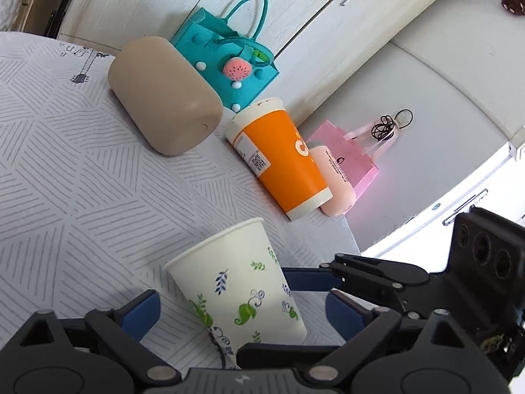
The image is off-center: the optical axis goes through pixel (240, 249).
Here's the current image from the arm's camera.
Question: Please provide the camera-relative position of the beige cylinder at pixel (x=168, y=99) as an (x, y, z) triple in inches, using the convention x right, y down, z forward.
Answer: [-2.3, -4.2, 8.0]

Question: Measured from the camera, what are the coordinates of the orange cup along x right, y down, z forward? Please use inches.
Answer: [1.0, -4.2, 11.6]

